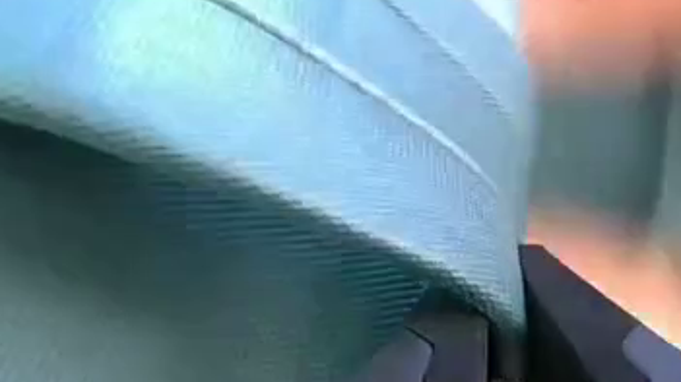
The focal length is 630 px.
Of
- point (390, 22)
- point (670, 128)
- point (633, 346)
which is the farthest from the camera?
point (670, 128)

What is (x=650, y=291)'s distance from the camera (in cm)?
33.3

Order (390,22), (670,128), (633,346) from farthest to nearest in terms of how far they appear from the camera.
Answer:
1. (670,128)
2. (390,22)
3. (633,346)

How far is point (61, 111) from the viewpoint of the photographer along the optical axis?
0.074 metres

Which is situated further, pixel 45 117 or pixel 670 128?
pixel 670 128

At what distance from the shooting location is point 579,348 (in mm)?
66

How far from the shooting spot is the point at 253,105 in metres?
0.080

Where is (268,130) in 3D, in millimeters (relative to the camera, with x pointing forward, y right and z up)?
(79, -8, 7)

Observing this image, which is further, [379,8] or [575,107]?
[575,107]

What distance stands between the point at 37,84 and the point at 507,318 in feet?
0.203

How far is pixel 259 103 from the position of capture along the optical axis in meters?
0.080

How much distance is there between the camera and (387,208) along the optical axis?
8.0 cm

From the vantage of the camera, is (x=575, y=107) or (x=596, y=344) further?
(x=575, y=107)

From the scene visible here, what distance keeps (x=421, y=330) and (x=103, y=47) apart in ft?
0.162

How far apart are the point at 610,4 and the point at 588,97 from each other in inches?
2.36

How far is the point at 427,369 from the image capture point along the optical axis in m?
0.064

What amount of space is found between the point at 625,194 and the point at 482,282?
0.292 meters

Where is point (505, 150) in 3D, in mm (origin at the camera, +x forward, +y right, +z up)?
(97, 26, 6)

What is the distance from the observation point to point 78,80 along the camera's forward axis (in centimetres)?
7.5

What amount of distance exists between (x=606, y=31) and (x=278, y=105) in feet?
1.082

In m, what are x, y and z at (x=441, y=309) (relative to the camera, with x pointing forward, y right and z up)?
(0.078, 0.013, -0.015)

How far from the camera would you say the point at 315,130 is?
0.081 m
